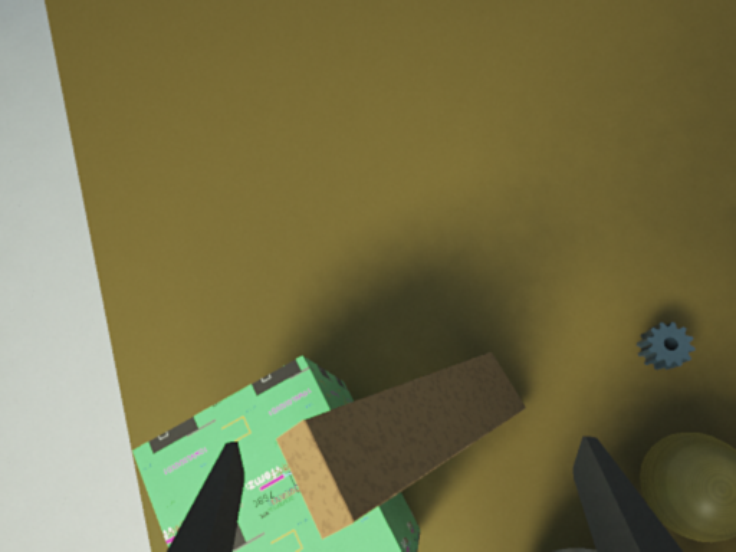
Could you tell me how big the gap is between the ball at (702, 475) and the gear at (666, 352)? 0.039 m.
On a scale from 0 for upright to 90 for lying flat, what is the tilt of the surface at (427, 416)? 33 degrees.
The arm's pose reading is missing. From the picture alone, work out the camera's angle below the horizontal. 72 degrees.
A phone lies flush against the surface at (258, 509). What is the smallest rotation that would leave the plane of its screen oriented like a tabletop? 0 degrees.
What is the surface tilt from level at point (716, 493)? 7 degrees.
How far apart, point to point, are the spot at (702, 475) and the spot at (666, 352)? 0.077 m.
